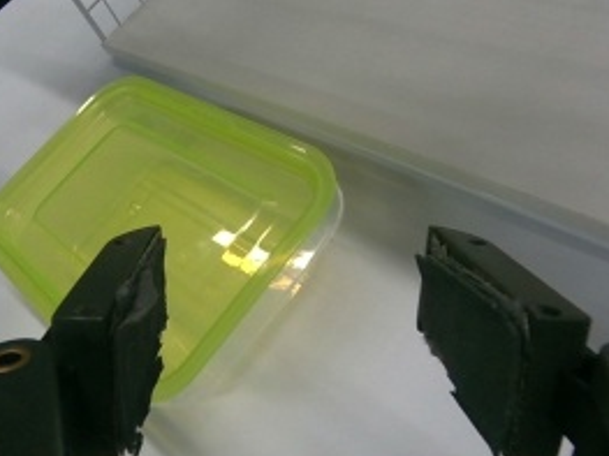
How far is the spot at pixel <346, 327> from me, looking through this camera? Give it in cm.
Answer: 20.3 cm
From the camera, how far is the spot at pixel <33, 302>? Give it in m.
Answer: 0.194 m
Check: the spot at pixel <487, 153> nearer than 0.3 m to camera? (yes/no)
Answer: yes
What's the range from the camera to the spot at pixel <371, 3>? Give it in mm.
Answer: 277 mm
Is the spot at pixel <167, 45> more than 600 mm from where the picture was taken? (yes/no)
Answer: no
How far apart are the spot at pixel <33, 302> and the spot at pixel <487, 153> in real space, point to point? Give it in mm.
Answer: 193 mm
